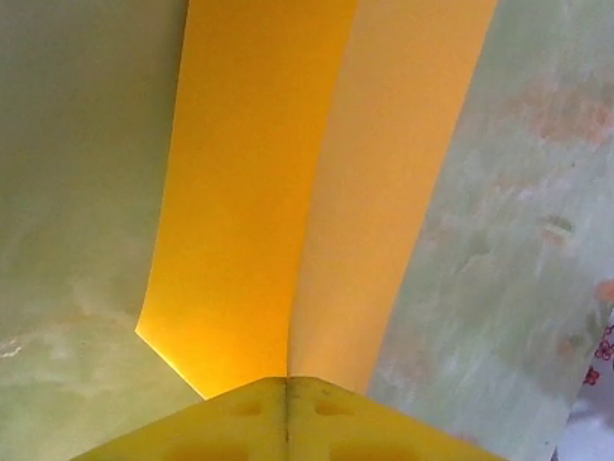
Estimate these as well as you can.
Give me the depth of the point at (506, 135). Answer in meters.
Looks like 0.22 meters.

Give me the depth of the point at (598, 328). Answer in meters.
Looks like 0.55 meters.

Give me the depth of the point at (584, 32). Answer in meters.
Looks like 0.24 meters.

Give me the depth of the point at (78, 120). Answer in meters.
Looks like 0.08 meters.

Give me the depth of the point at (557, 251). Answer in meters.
Looks like 0.34 meters.

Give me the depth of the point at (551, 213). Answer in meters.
Looks like 0.30 meters.

